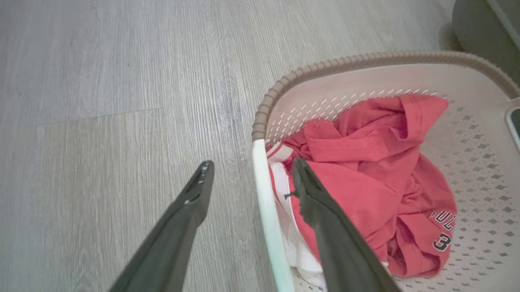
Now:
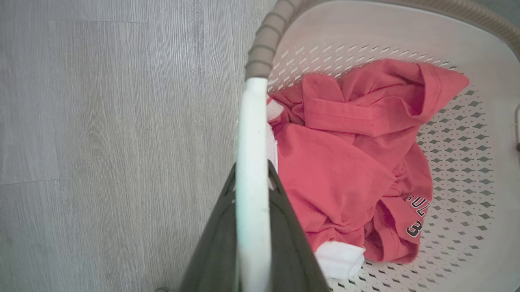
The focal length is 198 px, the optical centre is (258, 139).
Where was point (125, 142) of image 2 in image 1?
out of view
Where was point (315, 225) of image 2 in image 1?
out of view
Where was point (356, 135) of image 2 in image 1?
moved
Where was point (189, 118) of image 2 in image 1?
[230, 242]
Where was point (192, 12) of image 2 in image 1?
[221, 83]
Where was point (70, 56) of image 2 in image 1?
[59, 169]
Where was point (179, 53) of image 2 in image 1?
[208, 139]
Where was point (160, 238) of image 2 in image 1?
out of view
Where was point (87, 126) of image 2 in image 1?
[73, 280]
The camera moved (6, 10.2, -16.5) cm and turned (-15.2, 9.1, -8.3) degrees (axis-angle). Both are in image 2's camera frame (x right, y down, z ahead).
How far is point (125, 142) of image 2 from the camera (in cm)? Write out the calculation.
In image 1: out of view, so can't triangulate
Depth by eye: about 40.2 cm
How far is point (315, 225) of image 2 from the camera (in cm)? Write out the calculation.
In image 1: out of view, so can't triangulate
Depth by eye: about 17.2 cm
